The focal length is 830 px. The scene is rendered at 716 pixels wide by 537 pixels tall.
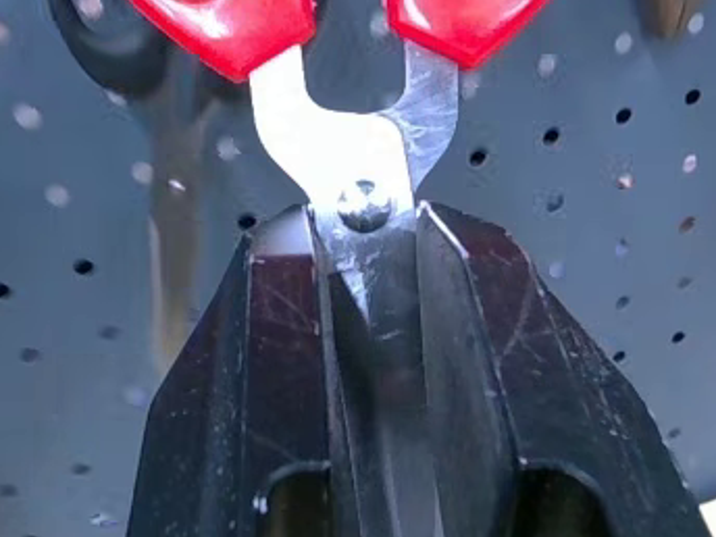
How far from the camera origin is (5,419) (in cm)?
26.2

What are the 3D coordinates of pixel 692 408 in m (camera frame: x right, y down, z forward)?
(0.133, 0.056, 0.344)

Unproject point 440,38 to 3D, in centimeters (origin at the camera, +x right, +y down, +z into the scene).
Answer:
(1.0, -2.8, 9.8)

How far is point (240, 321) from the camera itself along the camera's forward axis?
7.6 cm

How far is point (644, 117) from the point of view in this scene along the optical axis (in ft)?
0.861

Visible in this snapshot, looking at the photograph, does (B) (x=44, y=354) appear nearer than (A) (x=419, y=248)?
No

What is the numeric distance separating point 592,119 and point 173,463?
21.8 centimetres

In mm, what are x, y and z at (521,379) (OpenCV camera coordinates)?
(13, 9, 71)

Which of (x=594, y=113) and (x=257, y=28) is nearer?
(x=257, y=28)

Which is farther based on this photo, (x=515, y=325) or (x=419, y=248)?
(x=419, y=248)

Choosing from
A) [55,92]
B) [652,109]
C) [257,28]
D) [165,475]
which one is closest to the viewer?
[165,475]

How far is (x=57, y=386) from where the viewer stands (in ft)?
0.852

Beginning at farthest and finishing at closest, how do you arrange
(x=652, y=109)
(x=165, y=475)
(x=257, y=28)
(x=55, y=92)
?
(x=652, y=109) → (x=55, y=92) → (x=257, y=28) → (x=165, y=475)

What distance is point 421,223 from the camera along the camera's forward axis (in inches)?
3.95

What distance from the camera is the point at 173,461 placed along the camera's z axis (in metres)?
0.067

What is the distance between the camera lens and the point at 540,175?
263mm

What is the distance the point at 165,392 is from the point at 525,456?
0.031m

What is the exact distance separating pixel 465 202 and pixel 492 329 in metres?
0.189

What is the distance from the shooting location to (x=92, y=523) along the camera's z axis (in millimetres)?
295

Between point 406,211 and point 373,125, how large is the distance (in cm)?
1.1

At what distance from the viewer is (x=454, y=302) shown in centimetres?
8.4

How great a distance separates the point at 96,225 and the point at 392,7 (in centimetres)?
15.7

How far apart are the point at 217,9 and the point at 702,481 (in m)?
0.341
